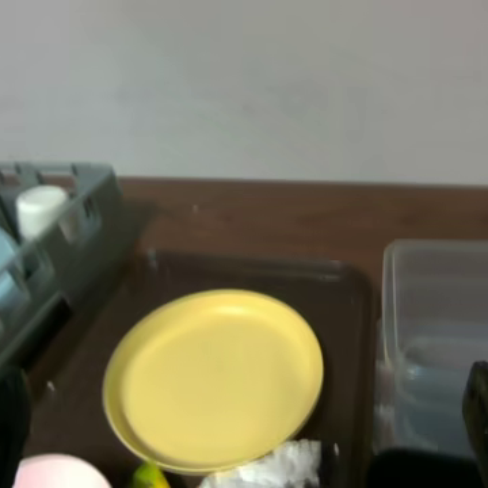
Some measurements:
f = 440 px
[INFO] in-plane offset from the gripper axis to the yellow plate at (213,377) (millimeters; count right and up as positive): (-23, -193)
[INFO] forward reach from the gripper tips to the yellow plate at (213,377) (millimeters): 226
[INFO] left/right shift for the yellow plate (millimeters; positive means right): -23
